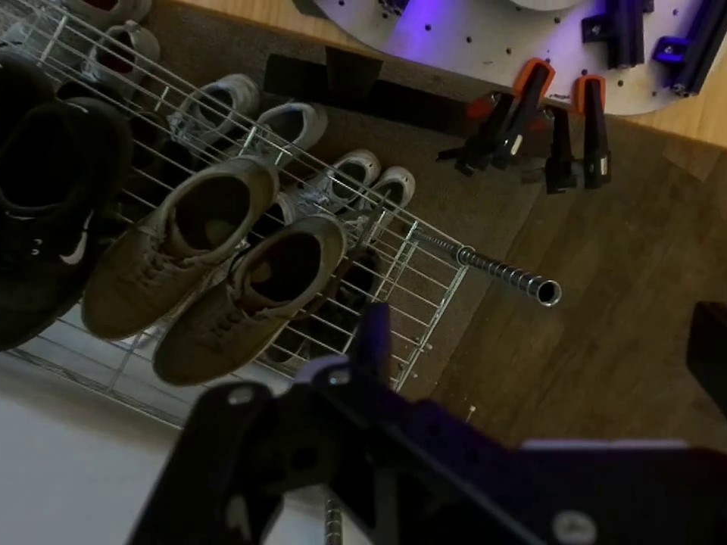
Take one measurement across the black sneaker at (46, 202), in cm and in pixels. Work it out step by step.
True size: about 29.9 cm
Endpoints: (6, 349), (76, 99)
Apparent size = sqrt((76 - 6)^2 + (349 - 99)^2) = 260 px
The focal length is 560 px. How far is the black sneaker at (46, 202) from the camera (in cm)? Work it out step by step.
Depth = focal length * true size / apparent size = 560 * 29.9 / 260 = 64.4 cm
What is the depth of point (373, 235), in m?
1.315
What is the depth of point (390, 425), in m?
0.092
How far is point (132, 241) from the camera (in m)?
0.638
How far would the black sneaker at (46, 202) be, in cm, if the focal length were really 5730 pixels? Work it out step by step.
Depth = focal length * true size / apparent size = 5730 * 29.9 / 260 = 659.0 cm
